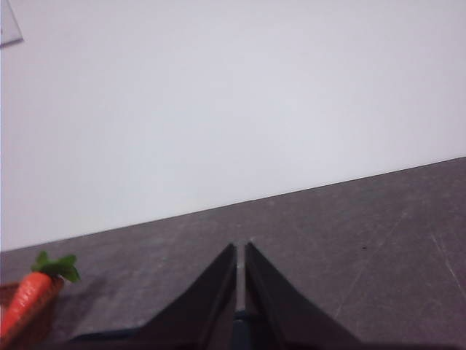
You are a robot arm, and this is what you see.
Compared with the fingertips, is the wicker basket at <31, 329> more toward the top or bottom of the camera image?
The wicker basket at <31, 329> is closer to the bottom edge than the fingertips.
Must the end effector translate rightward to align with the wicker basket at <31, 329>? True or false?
False
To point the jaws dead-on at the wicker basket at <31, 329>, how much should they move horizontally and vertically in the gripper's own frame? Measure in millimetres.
Go 258 millimetres left and 256 millimetres down.
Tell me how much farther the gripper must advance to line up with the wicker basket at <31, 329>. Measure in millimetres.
206 millimetres along the approach axis.
